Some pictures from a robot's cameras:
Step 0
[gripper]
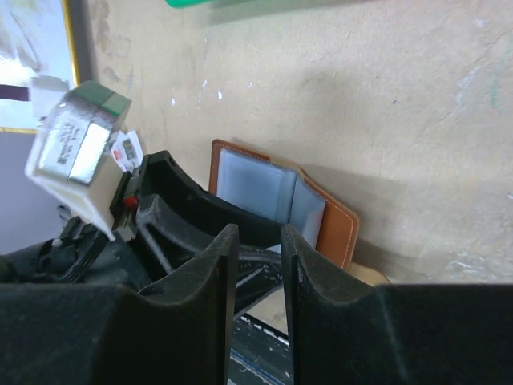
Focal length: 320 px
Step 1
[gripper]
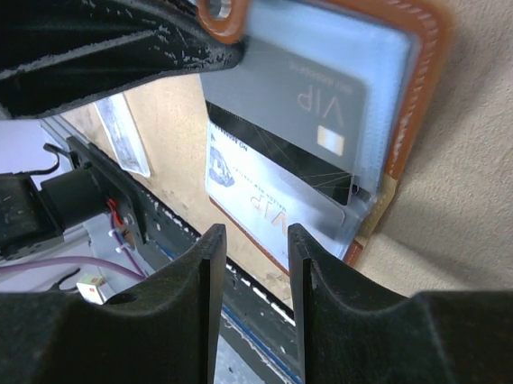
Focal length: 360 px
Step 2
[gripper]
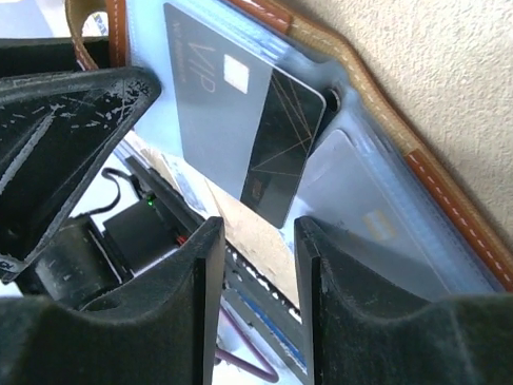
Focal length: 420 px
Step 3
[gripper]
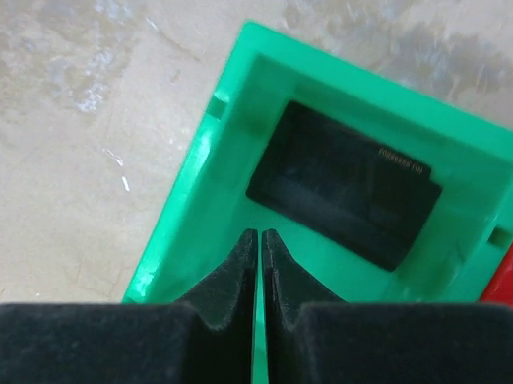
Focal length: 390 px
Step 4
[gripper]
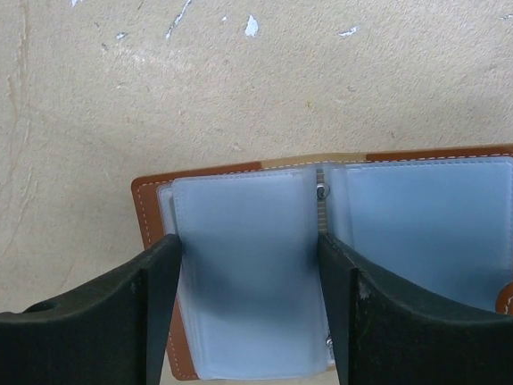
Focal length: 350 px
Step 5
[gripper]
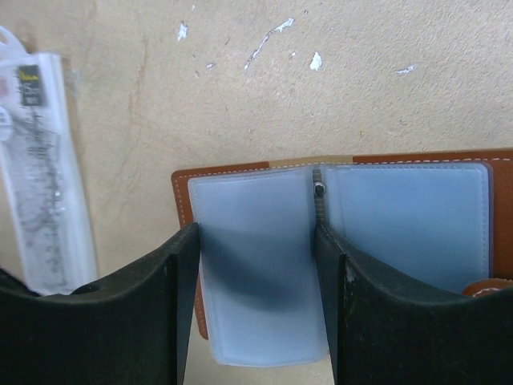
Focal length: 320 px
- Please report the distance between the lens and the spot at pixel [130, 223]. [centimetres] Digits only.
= 20.1
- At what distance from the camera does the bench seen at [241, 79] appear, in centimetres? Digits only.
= 15.2
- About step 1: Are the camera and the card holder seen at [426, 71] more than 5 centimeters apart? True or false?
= true
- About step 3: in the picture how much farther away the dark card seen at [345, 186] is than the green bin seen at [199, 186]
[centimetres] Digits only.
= 5.9
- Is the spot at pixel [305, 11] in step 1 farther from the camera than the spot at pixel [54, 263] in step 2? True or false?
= false
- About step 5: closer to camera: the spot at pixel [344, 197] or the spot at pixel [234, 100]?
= spot at pixel [344, 197]
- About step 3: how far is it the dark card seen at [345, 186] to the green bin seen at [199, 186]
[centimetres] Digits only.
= 9.2
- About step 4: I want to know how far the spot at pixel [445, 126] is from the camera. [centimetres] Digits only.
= 13.7
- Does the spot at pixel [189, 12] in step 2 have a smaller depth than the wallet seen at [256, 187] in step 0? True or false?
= true
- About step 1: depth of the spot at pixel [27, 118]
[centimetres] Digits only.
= 11.2
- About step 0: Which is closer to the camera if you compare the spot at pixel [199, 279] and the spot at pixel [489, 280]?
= spot at pixel [199, 279]
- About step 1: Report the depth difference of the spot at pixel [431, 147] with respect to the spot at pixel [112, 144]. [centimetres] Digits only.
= -24.9
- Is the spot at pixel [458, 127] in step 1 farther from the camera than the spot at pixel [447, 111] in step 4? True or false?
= false
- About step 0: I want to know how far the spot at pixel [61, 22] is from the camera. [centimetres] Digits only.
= 37.3
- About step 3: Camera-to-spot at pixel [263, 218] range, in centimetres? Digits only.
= 22.4
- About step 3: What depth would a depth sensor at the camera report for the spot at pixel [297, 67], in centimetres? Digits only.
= 14.0
